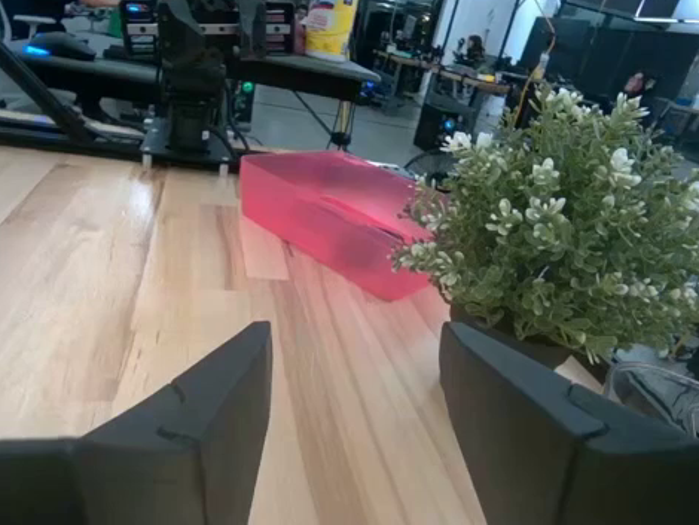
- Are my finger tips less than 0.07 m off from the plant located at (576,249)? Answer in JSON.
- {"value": false}
